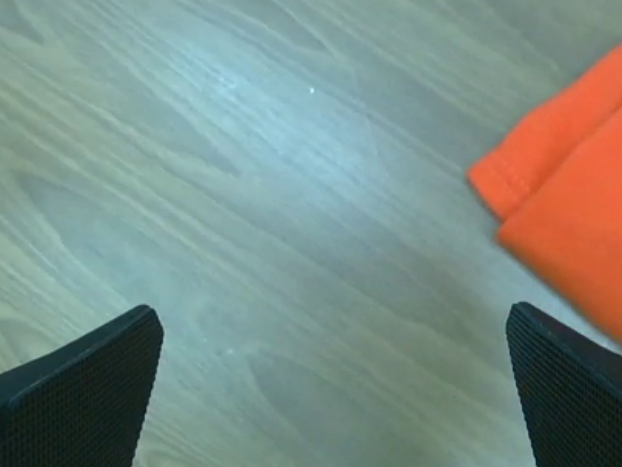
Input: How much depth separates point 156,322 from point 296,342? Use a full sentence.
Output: Subtracting the depth of point 156,322 from that of point 296,342 gives 13.2 centimeters.
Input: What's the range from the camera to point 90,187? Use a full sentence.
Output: From the lens, point 90,187 is about 31.9 centimeters away.
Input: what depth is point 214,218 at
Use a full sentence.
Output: The distance between the camera and point 214,218 comes out to 30.1 centimeters.
